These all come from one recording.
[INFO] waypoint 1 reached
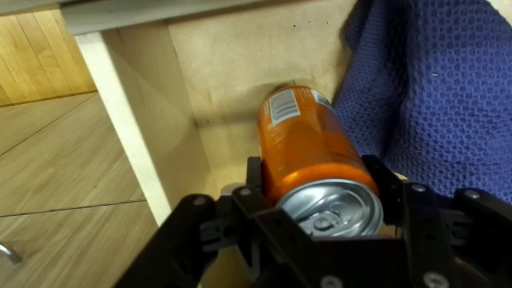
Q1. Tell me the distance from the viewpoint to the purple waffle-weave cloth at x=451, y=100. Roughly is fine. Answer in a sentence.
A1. The camera is 176mm from the purple waffle-weave cloth at x=451, y=100.

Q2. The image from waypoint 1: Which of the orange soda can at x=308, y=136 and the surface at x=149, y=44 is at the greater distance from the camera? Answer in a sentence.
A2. That's the surface at x=149, y=44.

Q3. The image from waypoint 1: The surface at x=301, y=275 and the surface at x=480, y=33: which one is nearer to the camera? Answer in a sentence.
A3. The nearer one is the surface at x=301, y=275.

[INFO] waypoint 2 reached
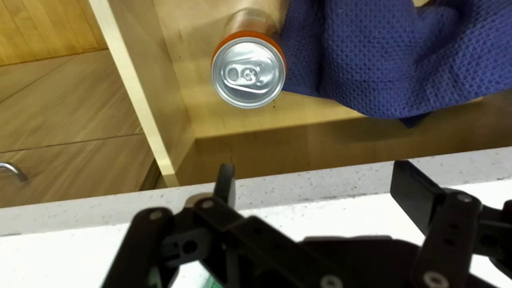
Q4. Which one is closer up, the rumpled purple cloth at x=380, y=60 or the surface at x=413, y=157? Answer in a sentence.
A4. The rumpled purple cloth at x=380, y=60 is closest.

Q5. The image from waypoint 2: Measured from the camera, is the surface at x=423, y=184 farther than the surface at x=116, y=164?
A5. No

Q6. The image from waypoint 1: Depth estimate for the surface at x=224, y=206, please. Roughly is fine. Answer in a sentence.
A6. The camera is 122mm from the surface at x=224, y=206.

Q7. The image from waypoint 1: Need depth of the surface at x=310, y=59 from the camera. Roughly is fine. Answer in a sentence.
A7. It's 226mm away.

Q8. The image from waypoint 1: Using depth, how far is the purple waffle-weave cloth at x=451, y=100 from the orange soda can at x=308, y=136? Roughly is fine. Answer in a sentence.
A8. I'd say 96mm.

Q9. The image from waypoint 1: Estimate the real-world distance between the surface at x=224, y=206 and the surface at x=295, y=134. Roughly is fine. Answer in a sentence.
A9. They're about 58mm apart.

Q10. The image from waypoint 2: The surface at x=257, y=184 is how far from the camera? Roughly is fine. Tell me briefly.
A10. 250mm from the camera.

